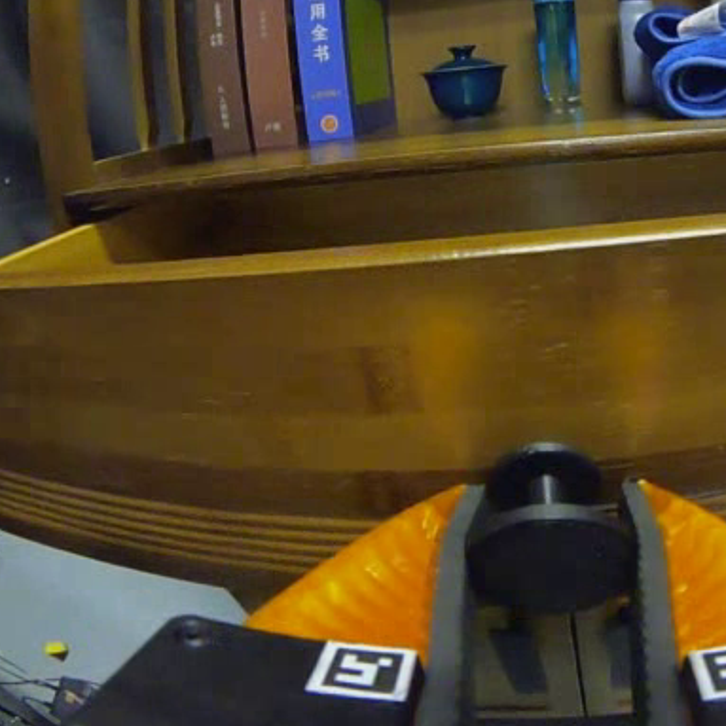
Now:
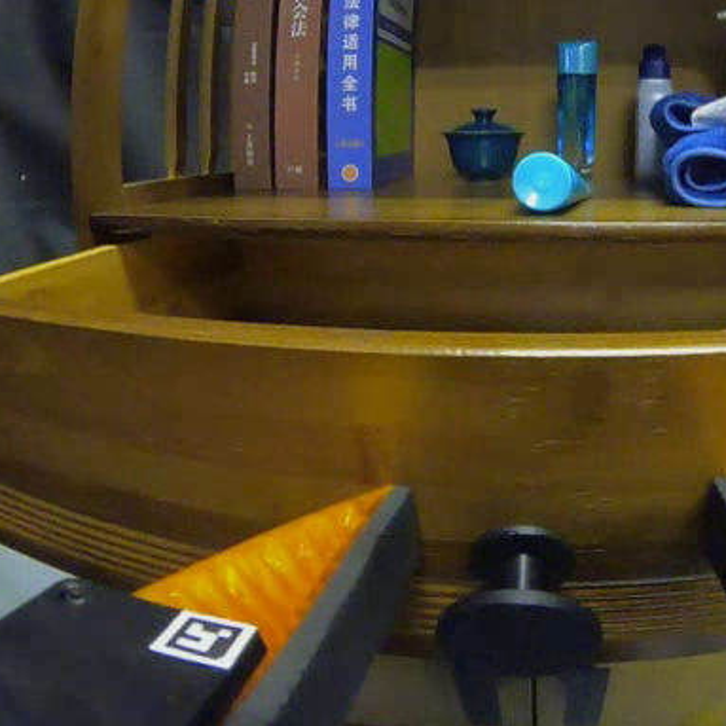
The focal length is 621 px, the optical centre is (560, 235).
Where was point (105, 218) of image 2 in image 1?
[80, 197]
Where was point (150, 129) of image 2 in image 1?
[119, 106]
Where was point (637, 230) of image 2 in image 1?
[633, 143]
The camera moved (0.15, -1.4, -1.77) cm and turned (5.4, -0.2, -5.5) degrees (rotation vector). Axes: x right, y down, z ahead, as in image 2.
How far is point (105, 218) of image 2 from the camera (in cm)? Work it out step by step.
Match in image 1: (80, 197)
Lens distortion: too large to triangulate
Depth ~ 29.3 cm
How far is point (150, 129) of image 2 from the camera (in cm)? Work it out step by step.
Match in image 1: (119, 106)
Lens distortion: too large to triangulate
Depth ~ 92.6 cm
